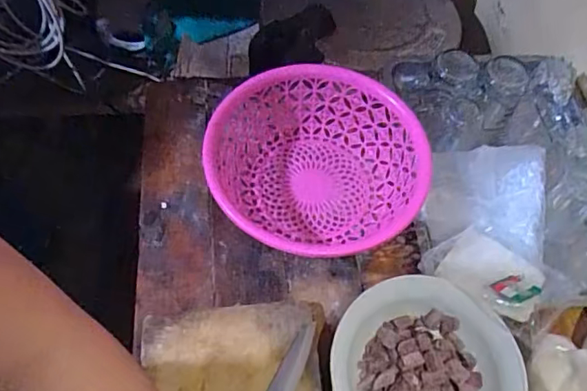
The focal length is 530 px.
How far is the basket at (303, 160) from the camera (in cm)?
66.3
